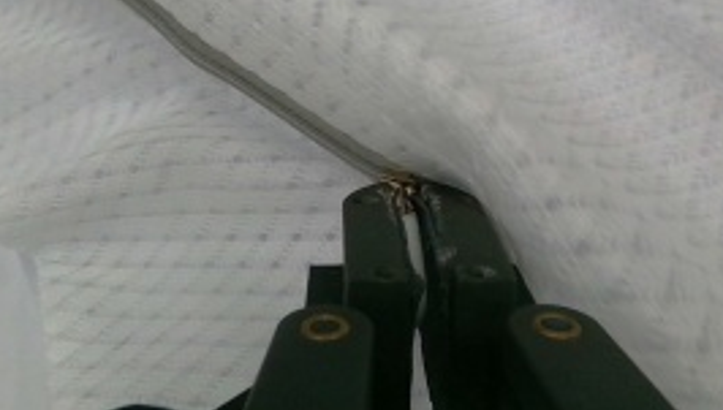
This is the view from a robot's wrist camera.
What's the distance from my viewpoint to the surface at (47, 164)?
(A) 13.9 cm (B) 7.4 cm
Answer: A
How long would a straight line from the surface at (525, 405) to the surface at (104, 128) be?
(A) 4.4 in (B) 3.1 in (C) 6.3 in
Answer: A
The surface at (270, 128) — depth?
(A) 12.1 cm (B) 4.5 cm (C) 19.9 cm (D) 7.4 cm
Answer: A
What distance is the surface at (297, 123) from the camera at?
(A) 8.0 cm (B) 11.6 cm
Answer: B
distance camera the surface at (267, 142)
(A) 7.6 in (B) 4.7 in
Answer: B
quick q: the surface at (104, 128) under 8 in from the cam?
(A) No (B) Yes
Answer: B
